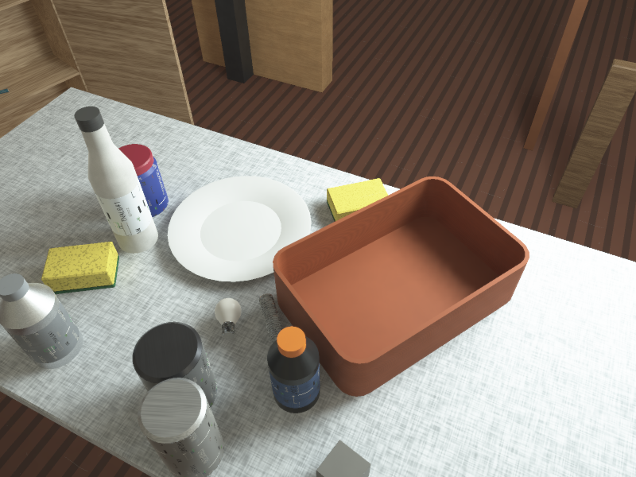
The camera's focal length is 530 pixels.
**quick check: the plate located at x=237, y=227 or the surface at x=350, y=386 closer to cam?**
Checking the plate located at x=237, y=227 against the surface at x=350, y=386, the one with less depth is the surface at x=350, y=386.

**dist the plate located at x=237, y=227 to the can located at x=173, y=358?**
The distance separating the plate located at x=237, y=227 and the can located at x=173, y=358 is roughly 30.2 cm.

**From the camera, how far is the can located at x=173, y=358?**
The estimated depth of the can located at x=173, y=358 from the camera is 55.9 cm.

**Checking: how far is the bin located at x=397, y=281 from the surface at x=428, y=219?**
The straight-line distance between the bin located at x=397, y=281 and the surface at x=428, y=219 is 13.3 cm.

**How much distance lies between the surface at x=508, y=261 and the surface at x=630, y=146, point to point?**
Between the surface at x=508, y=261 and the surface at x=630, y=146, the distance is 179.4 cm.

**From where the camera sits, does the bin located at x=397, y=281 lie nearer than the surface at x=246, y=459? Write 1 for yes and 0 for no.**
0

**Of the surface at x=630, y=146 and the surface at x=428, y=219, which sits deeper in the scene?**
As for the surface at x=630, y=146 and the surface at x=428, y=219, the farther away is the surface at x=630, y=146.

